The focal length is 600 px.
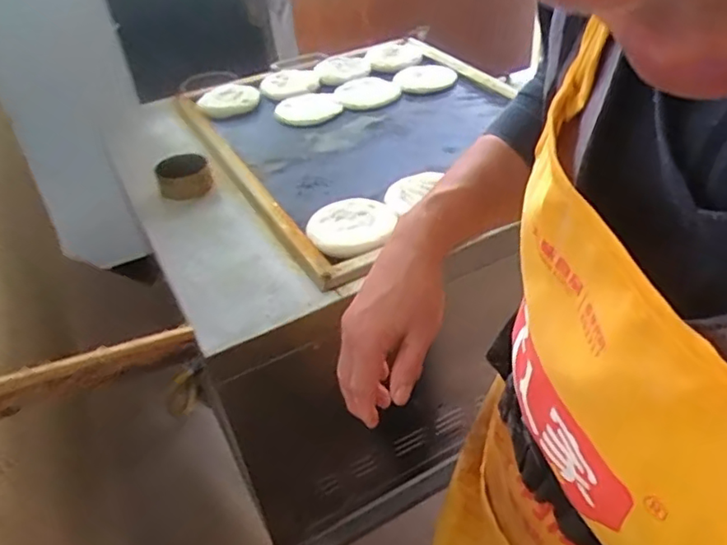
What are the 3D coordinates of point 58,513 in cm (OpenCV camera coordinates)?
(-48.5, 38.4, 98.5)

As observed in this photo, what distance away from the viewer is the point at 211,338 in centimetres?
73.8

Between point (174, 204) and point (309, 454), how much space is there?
448 mm

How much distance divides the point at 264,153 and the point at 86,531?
71.3cm

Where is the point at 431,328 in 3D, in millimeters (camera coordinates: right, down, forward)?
(56, 45, 486)

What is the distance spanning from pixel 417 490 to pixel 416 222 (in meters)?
0.81

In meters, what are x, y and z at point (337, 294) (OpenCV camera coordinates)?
(-0.033, 0.028, 0.784)

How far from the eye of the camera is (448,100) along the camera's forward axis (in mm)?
1206

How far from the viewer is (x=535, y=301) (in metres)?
0.31

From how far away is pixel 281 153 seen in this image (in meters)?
1.09

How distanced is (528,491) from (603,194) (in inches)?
9.10

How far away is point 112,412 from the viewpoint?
108.5 centimetres

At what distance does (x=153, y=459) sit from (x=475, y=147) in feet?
3.16

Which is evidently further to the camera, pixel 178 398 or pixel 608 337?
pixel 178 398

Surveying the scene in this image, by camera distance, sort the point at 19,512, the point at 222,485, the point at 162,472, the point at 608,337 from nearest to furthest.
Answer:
the point at 608,337 < the point at 19,512 < the point at 162,472 < the point at 222,485

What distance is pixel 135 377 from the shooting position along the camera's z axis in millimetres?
1132

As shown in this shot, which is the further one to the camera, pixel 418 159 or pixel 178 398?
pixel 178 398

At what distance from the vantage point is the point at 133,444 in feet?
3.73

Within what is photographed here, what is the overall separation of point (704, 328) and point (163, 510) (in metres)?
1.20

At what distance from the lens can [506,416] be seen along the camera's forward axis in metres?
0.41

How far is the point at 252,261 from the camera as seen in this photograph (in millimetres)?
859

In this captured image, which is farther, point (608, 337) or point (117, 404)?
point (117, 404)

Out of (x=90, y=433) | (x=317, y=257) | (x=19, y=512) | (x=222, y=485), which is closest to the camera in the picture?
(x=317, y=257)
